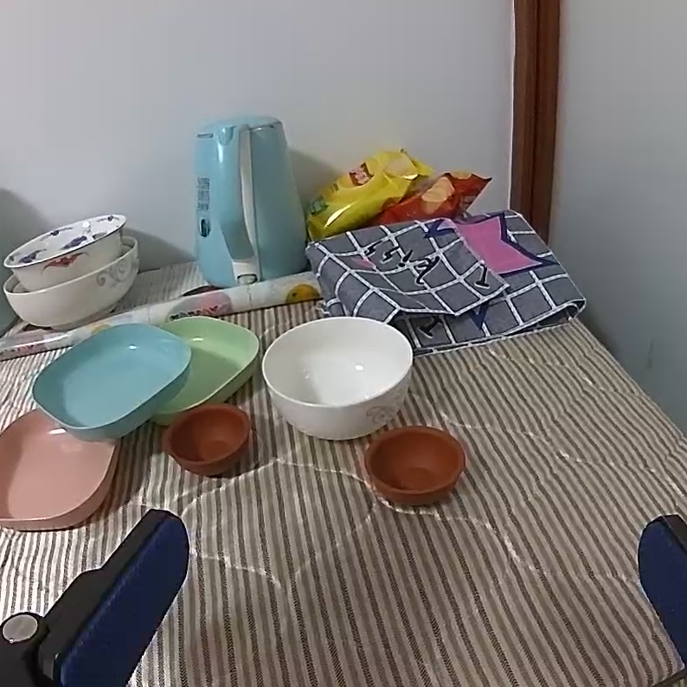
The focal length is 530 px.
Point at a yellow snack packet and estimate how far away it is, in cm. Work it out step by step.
Pixel: (382, 178)
Edges: (309, 233), (411, 157)
Size in pixels = √((411 - 309)² + (233 - 157)²) = 127 px
Real size ≈ 16.7 cm
Depth = focal length · real size / size in pixels = 530 · 16.7 / 127 = 69.7 cm
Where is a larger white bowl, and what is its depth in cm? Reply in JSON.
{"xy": [338, 377], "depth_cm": 46.8}
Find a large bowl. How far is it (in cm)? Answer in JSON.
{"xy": [79, 248], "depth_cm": 52.0}
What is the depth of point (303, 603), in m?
0.310
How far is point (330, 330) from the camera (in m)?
0.472
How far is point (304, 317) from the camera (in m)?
0.591
